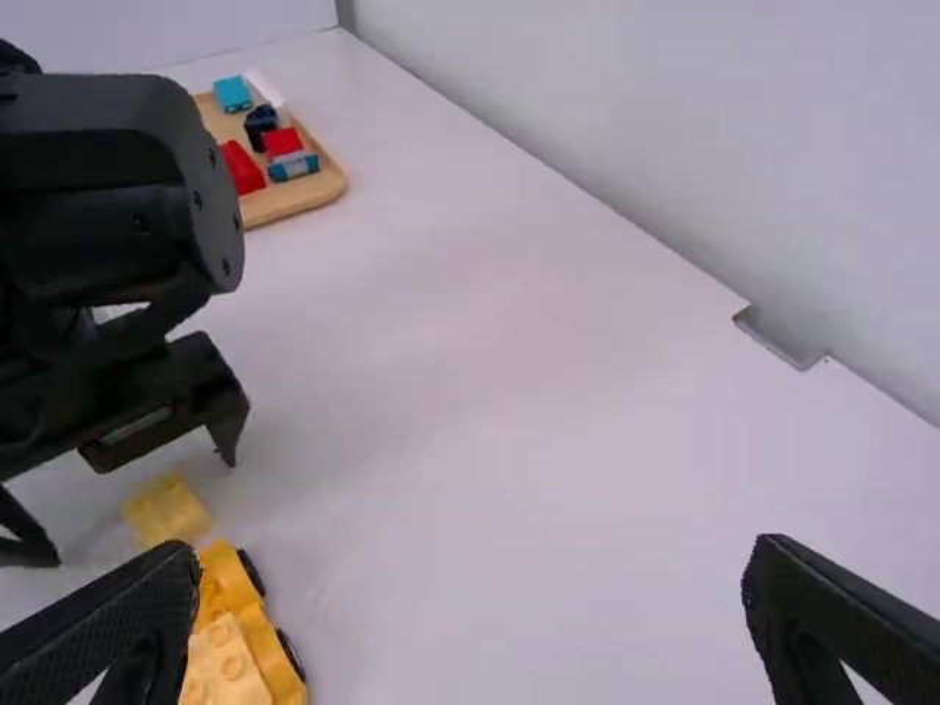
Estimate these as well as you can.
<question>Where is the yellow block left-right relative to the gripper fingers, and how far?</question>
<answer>left 166 mm</answer>
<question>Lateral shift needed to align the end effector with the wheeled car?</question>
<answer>left 101 mm</answer>
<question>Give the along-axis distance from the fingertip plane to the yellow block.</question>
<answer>173 mm</answer>
